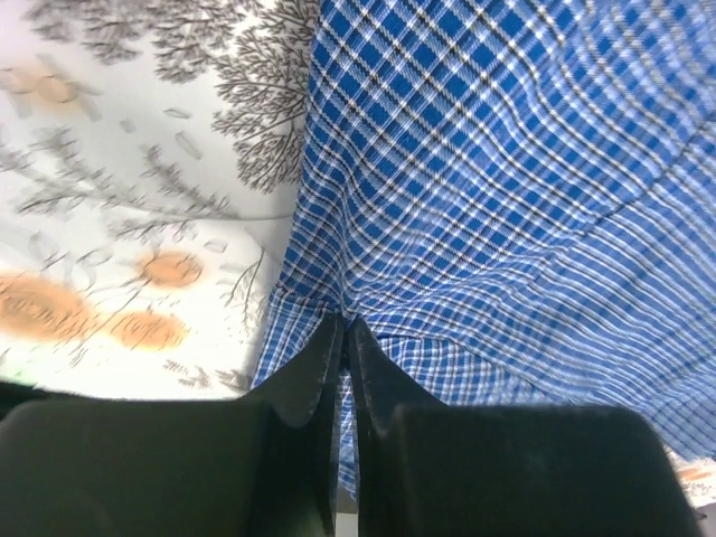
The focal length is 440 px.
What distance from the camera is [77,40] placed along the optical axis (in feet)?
0.332

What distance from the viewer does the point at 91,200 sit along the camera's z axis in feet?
0.435

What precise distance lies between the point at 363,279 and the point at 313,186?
40 millimetres

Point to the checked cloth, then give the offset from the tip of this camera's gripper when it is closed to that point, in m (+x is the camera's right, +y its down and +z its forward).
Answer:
[470, 190], offset (0.041, -0.045, -0.005)

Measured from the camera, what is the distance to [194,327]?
0.182m

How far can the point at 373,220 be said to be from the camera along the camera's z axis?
0.145 meters

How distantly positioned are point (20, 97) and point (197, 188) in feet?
0.156

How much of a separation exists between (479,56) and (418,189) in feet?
0.135

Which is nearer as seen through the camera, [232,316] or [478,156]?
[478,156]

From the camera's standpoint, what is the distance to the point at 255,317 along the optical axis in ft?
0.598

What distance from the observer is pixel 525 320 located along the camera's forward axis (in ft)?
0.668

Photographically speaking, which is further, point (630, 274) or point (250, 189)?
point (630, 274)

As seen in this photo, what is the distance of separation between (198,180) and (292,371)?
0.071 m

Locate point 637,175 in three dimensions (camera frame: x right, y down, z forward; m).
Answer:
(0.101, -0.034, 0.152)

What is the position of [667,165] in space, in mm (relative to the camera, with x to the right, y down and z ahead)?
(110, -37, 150)

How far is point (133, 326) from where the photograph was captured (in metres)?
0.177

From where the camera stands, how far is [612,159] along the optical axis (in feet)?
0.479

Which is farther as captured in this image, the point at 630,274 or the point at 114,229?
the point at 630,274
